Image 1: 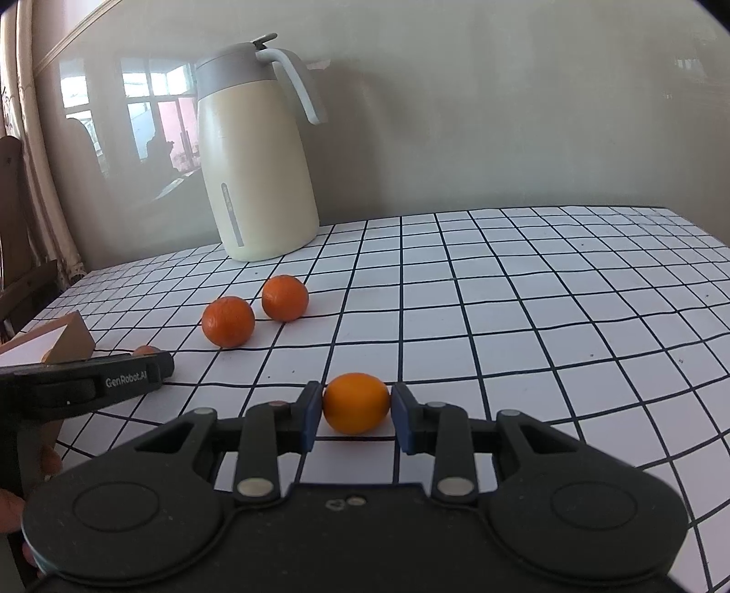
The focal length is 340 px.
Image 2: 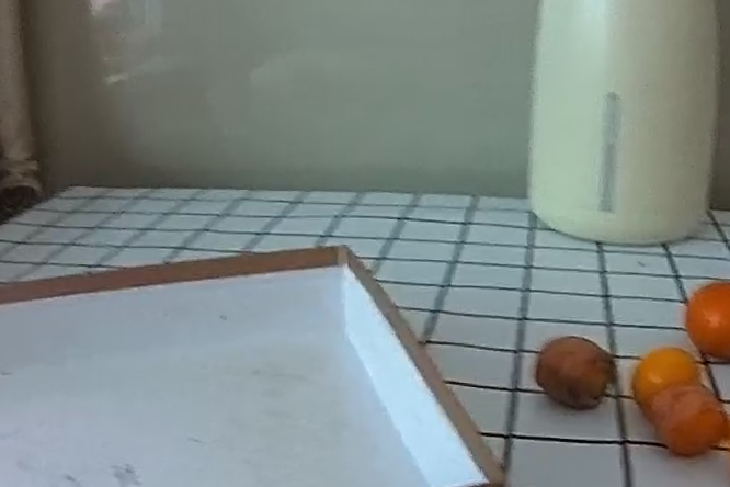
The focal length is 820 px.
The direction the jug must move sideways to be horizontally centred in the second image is left.
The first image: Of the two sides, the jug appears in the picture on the left.
